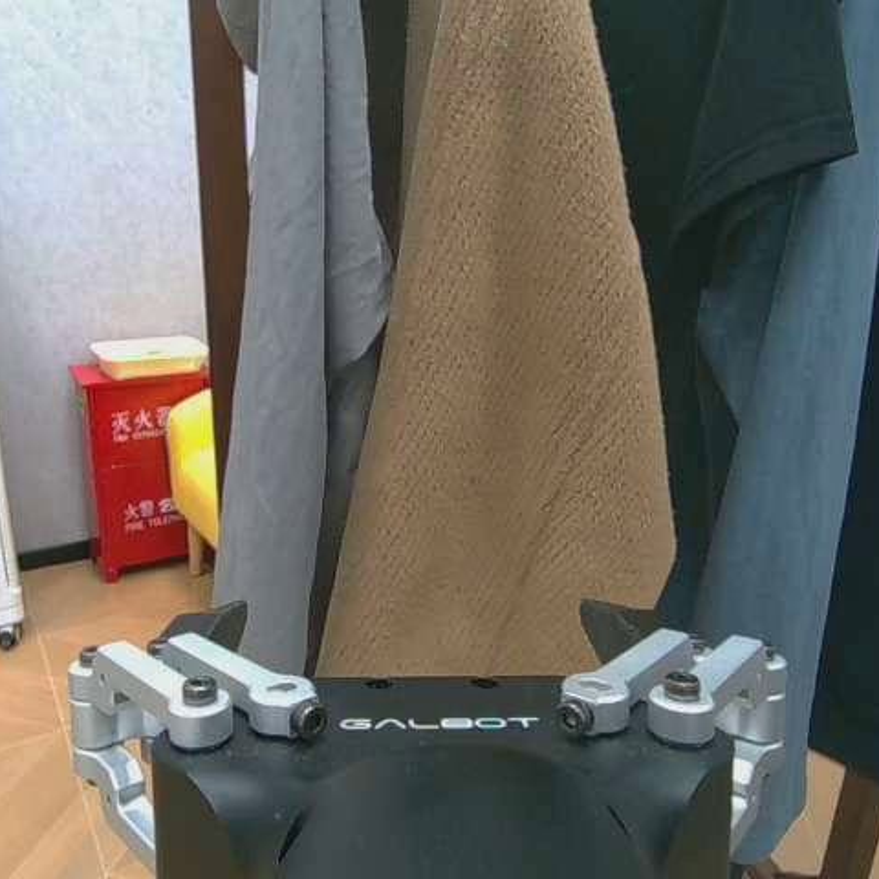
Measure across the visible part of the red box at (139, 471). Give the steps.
Physical size ~ 52.4 cm
Opposite edges: (139, 379), (139, 564)
Size in pixels = 564 - 379 = 185 px
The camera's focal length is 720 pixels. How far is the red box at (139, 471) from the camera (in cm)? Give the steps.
Depth = focal length * physical size / size in pixels = 720 * 52.4 / 185 = 203.9 cm
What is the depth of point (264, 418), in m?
0.296
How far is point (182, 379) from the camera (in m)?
1.921
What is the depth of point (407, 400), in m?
0.288
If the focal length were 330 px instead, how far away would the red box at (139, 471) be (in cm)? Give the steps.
Depth = focal length * physical size / size in pixels = 330 * 52.4 / 185 = 93.5 cm
